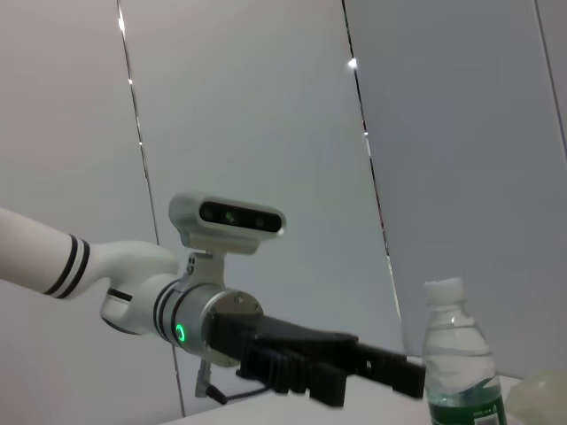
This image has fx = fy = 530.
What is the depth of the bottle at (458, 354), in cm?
42.9
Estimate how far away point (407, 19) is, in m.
0.842
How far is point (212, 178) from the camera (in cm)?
88.5
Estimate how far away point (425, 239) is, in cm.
87.7
